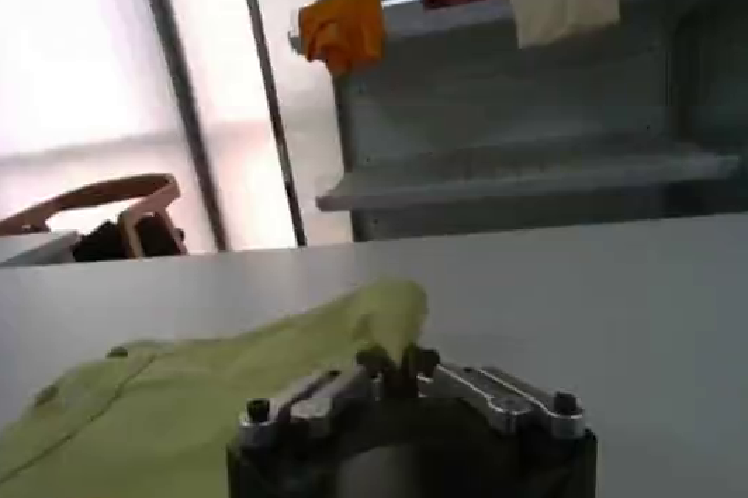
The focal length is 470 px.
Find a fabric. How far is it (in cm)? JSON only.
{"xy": [553, 14], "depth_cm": 89.2}
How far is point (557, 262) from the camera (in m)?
0.437
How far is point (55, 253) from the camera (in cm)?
85.3
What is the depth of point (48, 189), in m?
2.076
